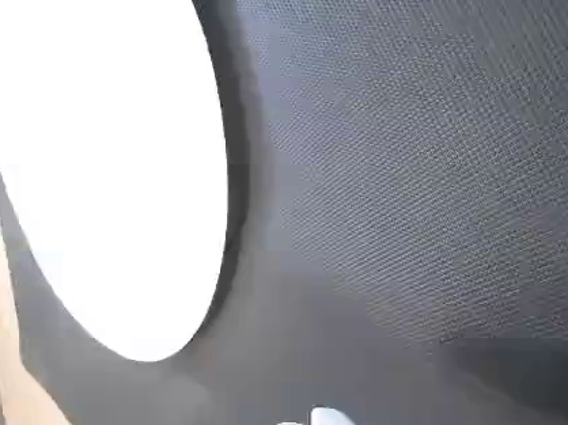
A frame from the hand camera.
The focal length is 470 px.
What's the camera's distance to the mat located at (453, 155)? (Unit: cm) -> 10.3
What's the camera's distance to pixel (353, 245)? (Unit: cm) -> 12.0
What's the camera's distance to pixel (400, 8)? (Unit: cm) -> 10.2
What's the camera's distance to pixel (112, 14)? (Unit: cm) -> 14.9
What's the camera's distance to pixel (560, 338)? (Unit: cm) -> 9.9
